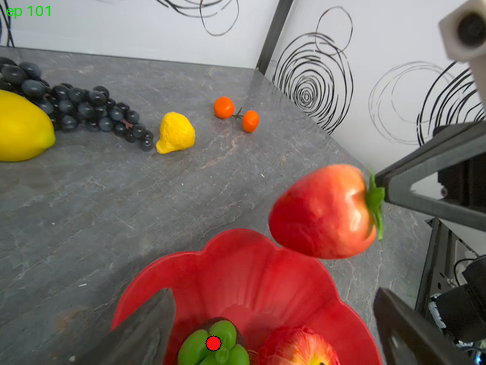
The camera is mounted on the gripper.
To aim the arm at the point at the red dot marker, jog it 4.5cm left and 9.2cm down.
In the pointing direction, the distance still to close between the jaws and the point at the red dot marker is 3.2cm.
